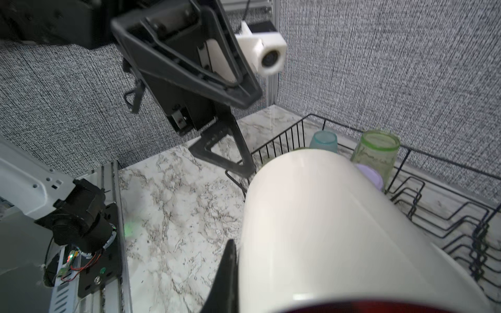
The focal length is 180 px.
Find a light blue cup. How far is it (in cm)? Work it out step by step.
Pixel: (323, 139)
Edges: (312, 138), (337, 142)
Size in the image = √((337 - 312)² + (142 - 138)²) = 25 px
Physical size ≈ 5.7 cm
Depth = focal length × physical size / size in the image = 180 × 5.7 / 25 = 41.0 cm
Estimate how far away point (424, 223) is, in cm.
36.9
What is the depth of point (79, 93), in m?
0.51
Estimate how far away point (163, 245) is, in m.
0.38
